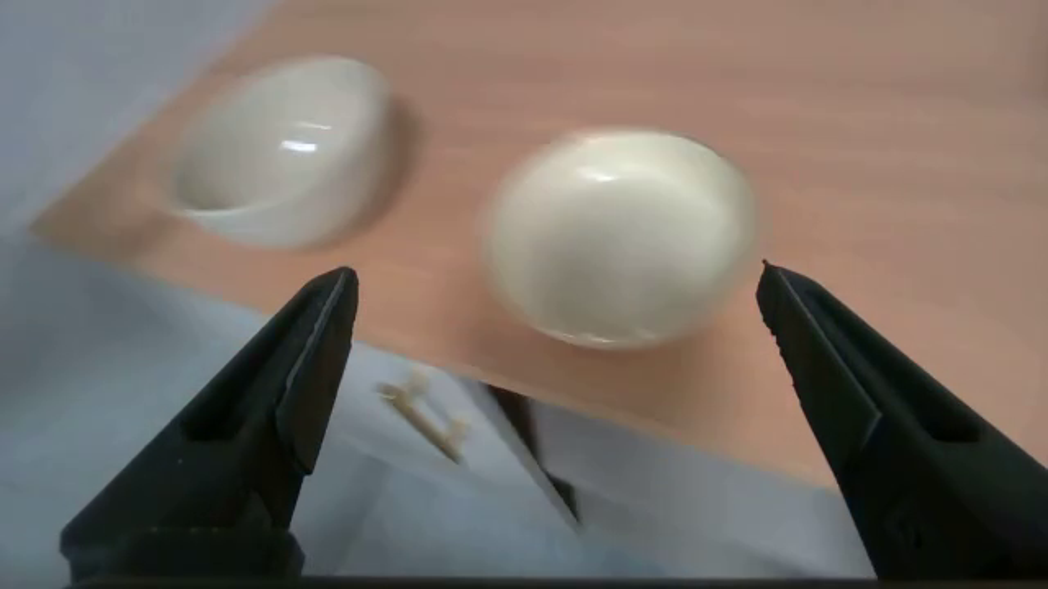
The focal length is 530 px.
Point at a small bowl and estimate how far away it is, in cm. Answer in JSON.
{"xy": [282, 149], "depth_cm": 39.1}
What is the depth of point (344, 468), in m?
0.94
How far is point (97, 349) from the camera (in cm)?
56.5
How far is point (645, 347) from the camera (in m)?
0.27
